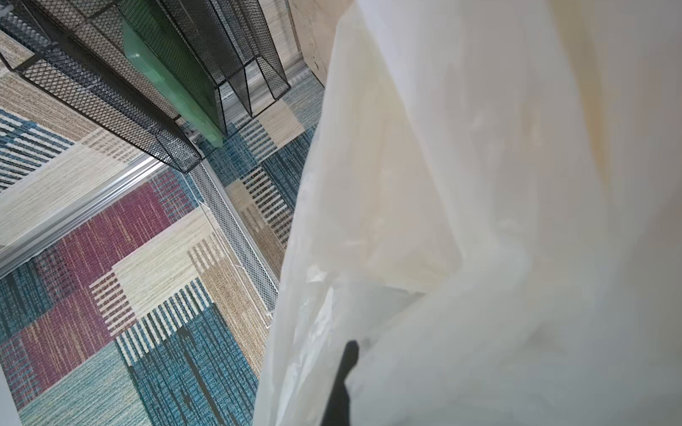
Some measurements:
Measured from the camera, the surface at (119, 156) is 27.6 inches away.
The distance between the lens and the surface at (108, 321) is 27.9 inches.
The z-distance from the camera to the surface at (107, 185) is 29.2 inches.
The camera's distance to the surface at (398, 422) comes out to 2.5 inches.
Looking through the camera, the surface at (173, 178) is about 30.1 inches away.
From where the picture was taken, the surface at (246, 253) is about 27.0 inches away.
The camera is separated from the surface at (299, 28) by 24.4 inches.
